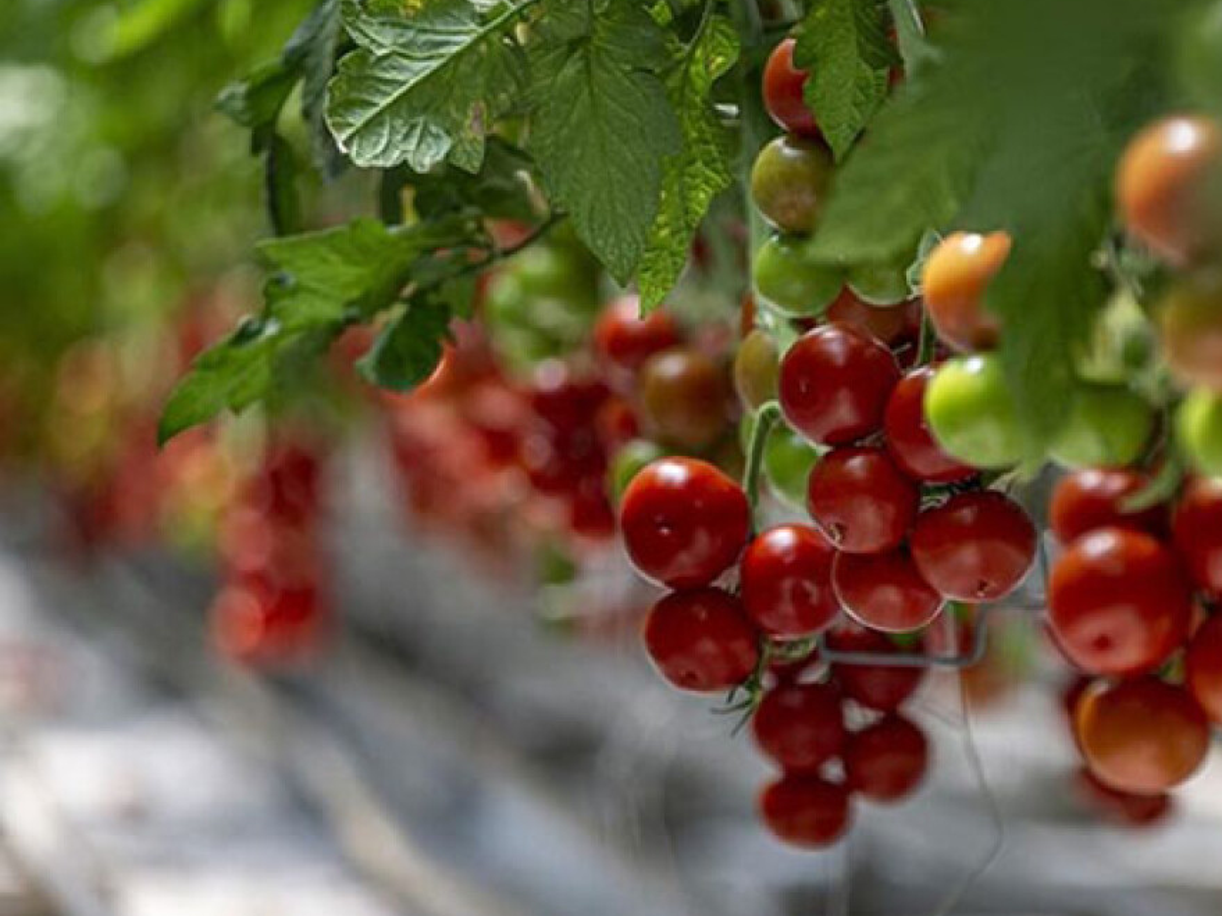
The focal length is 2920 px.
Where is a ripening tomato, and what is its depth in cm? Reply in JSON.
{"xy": [1169, 185], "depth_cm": 53.9}
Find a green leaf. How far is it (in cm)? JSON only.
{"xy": [605, 134], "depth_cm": 70.6}
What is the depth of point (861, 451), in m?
0.712
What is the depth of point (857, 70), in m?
0.706
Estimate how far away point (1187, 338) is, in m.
0.560
